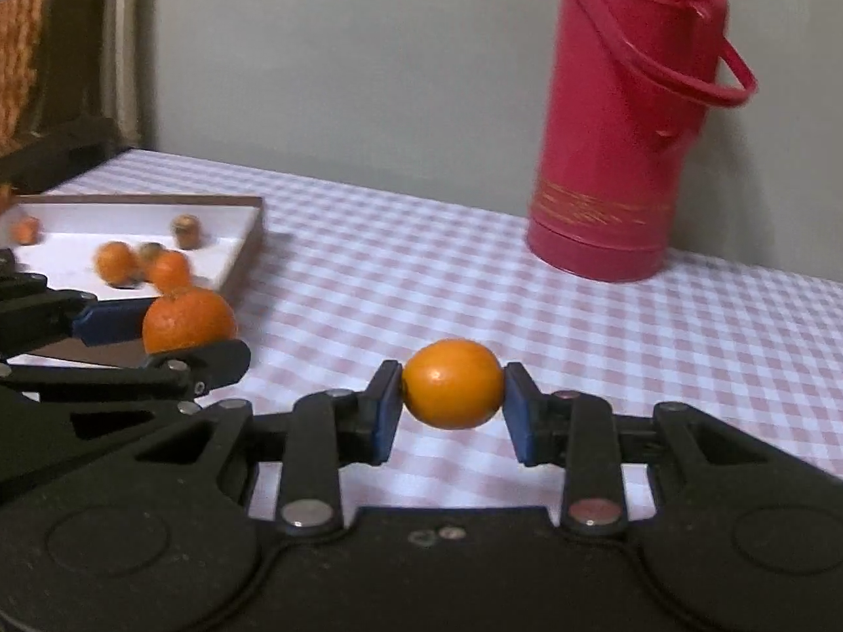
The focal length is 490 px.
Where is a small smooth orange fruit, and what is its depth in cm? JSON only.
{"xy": [455, 379], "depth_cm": 13.0}
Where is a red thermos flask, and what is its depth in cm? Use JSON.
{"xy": [597, 127], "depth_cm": 41.2}
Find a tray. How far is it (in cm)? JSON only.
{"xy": [77, 222], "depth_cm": 41.8}
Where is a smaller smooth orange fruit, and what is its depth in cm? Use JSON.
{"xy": [171, 269], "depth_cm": 34.5}
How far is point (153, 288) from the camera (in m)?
0.36
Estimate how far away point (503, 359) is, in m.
0.34
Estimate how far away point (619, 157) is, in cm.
41.2
